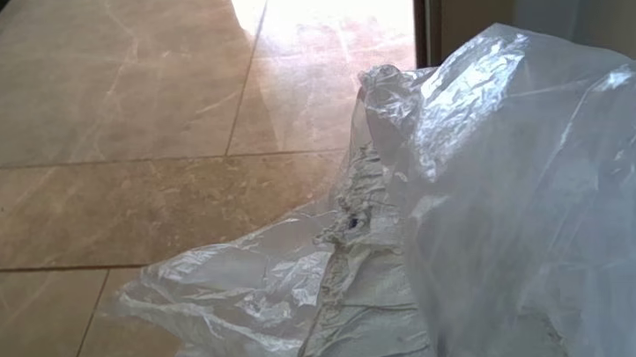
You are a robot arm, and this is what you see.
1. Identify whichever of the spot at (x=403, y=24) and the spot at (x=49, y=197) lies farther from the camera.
I think the spot at (x=403, y=24).
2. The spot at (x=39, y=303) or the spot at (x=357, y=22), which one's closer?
The spot at (x=39, y=303) sits closer.
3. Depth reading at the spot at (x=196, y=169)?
1.111 m from the camera.
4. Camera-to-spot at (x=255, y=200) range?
The camera is 1.034 m from the spot at (x=255, y=200).
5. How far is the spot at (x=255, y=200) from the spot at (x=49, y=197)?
About 0.407 m, straight-line.
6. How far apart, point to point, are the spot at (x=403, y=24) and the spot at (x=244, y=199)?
Roughly 0.600 m.
